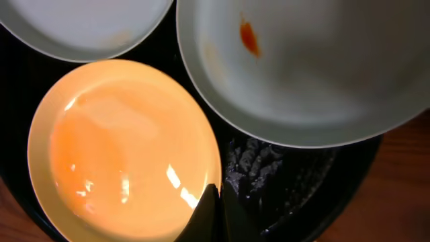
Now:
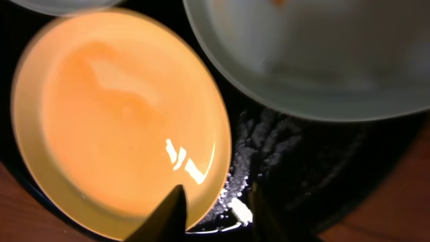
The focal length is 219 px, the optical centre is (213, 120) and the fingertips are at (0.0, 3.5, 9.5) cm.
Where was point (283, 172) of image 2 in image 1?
[268, 194]
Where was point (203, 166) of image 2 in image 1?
[197, 192]
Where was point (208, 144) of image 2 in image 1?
[201, 171]
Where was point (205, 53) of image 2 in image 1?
[199, 94]
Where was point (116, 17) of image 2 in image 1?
[121, 64]
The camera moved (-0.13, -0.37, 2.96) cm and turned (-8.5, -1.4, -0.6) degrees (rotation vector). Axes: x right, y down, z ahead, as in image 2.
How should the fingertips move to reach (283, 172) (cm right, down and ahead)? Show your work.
Same point in image 1: (268, 194)
Lens distortion: small
Corrected for the turn = (268, 194) rotated by (8.5, 1.4, 0.6) degrees = (271, 160)
Disparity in x = 271 - 283 = -12 px
Pixels from centre = 271 - 213 = 58 px
Depth = (focal length * move right - pixels from centre * move ahead) / disparity = (219 * (-0.13) - 58 * 2.96) / (-12) = (-28.47 - 171.68) / (-12) = -200.15 / (-12) = 16.7 cm
Right of the camera = (x - centre x) * depth / focal length = (283 - 213) * 16.7 / 219 = 5.3 cm
Down from the camera = (y - centre y) * depth / focal length = (172 - 120) * 16.7 / 219 = 4.0 cm
From the fingertips = (right, down, depth) - fingertips = (5.3, 4.0, 16.7) - (0.0, 3.5, 9.5) = (5.3, 0.5, 7.2) cm
Between the fingers? no
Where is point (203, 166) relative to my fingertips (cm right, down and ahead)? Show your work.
Same point in image 1: (197, 192)
Lens distortion: small
Corrected for the turn = (197, 192) rotated by (8.5, 1.4, 0.6) degrees = (202, 157)
Disparity in y = 157 - 166 = -9 px, too small to triangulate
Depth by eye: about 17.3 cm
Right of the camera = (x - centre x) * depth / focal length = (203 - 213) * 17.3 / 219 = -0.8 cm
Down from the camera = (y - centre y) * depth / focal length = (166 - 120) * 17.3 / 219 = 3.6 cm
From the fingertips = (right, down, depth) - fingertips = (-0.8, 3.6, 17.3) - (0.0, 3.5, 9.5) = (-0.8, 0.1, 7.8) cm
Between the fingers? no
